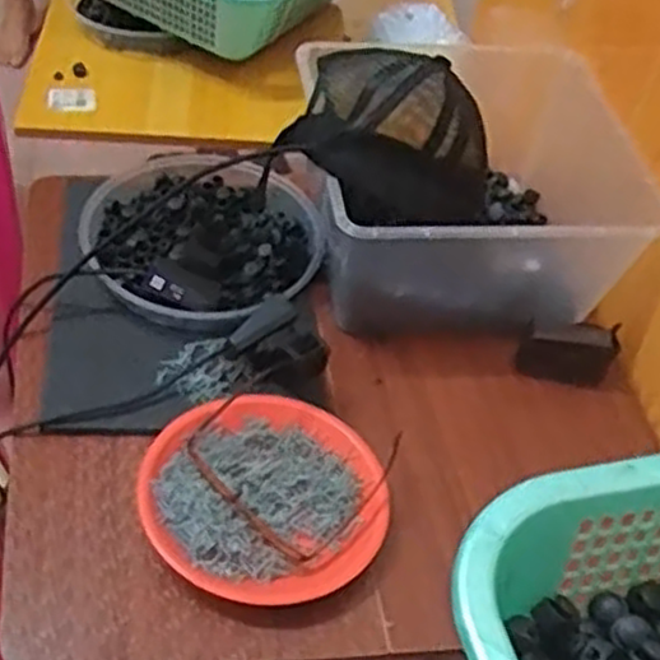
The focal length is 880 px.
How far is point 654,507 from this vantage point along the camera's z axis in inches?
15.13

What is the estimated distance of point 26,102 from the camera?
1.179 m

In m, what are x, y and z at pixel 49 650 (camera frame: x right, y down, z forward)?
(-0.199, 0.227, 0.588)

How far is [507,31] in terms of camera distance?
1360mm

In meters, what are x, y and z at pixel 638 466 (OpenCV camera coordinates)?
(0.127, 0.058, 0.381)

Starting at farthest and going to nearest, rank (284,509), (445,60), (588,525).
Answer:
(445,60) → (284,509) → (588,525)

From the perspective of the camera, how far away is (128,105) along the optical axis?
119.8 cm

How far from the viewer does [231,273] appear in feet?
2.771

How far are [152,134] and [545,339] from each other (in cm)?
58.5

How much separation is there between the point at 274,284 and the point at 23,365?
0.245 metres

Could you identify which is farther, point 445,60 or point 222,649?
point 445,60

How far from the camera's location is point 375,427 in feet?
2.633

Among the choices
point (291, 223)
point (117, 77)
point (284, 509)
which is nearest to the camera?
point (284, 509)

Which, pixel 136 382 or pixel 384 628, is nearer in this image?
pixel 384 628

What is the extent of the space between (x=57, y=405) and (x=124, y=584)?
0.181 meters

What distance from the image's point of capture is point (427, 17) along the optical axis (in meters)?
1.363

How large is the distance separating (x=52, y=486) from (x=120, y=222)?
32.8cm

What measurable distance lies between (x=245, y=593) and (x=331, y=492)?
0.116m

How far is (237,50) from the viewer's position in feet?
4.069

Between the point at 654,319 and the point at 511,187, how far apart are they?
275 mm

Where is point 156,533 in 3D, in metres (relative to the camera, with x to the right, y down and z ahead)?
(-0.132, 0.153, 0.648)

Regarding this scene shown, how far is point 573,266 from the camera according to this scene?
0.887 m

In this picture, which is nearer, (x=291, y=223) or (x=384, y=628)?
(x=384, y=628)
